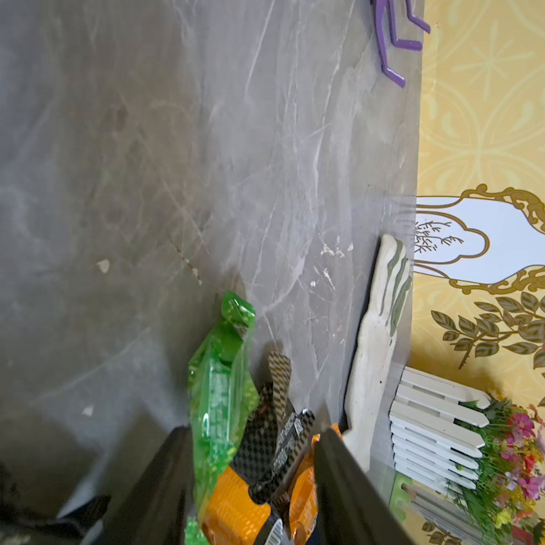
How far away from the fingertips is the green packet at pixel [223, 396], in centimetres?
3.2 cm
